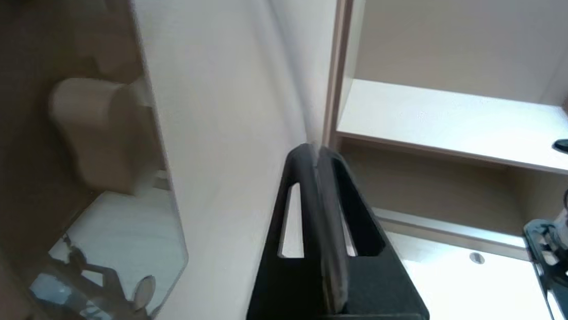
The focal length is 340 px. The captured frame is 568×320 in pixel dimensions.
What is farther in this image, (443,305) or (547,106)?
(547,106)

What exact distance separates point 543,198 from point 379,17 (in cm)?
93.7

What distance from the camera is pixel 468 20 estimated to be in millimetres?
1265

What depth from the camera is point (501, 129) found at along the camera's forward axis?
120.9 cm

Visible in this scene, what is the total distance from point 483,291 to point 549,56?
91.3 cm

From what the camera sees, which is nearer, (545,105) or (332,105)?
(332,105)

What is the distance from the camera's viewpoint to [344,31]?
0.943 metres

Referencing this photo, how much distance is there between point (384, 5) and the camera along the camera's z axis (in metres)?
1.322

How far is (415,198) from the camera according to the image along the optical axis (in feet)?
4.692

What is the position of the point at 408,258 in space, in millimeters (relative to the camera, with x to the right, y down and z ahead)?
(453, 358, 1189)

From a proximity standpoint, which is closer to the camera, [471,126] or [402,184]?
[471,126]

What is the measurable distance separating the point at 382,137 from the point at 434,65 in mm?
498

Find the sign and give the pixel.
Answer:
(124, 252)

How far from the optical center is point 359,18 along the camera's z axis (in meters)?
1.260

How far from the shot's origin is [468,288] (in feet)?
3.678

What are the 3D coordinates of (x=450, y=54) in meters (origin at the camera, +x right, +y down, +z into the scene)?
(0.677, -0.427, 1.350)

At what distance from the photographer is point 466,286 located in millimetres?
1128

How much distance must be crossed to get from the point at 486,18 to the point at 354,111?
592 millimetres
